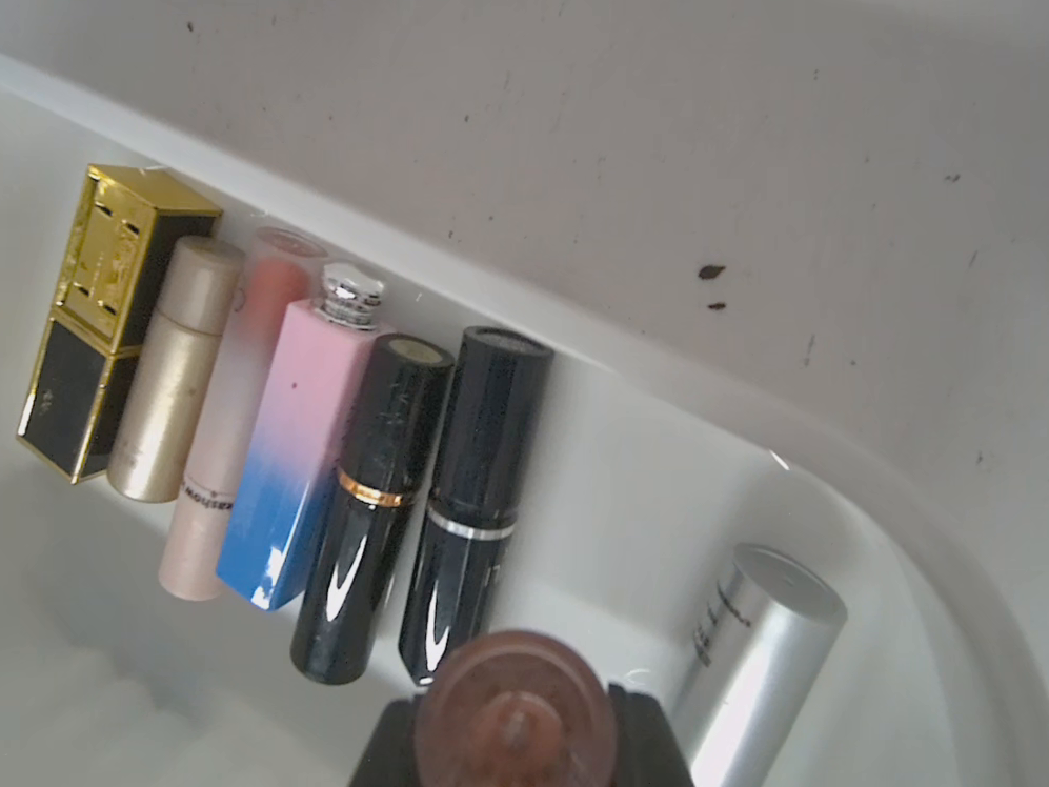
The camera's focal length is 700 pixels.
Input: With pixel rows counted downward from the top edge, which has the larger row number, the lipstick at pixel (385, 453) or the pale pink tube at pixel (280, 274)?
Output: the lipstick
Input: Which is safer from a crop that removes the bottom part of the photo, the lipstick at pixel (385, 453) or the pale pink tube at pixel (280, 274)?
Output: the pale pink tube
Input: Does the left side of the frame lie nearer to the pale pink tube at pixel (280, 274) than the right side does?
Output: yes
